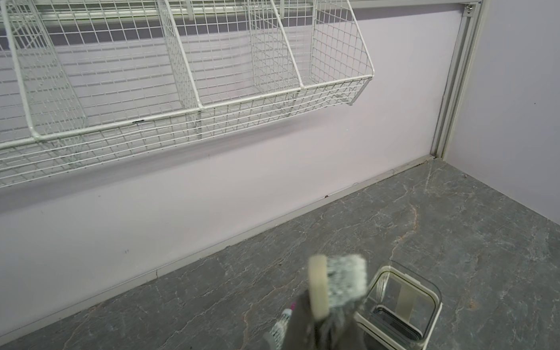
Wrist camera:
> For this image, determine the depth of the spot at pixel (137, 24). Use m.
0.340
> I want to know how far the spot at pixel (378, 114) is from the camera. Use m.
0.602
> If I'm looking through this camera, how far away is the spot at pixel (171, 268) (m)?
0.504
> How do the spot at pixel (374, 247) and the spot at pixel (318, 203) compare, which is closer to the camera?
spot at pixel (374, 247)
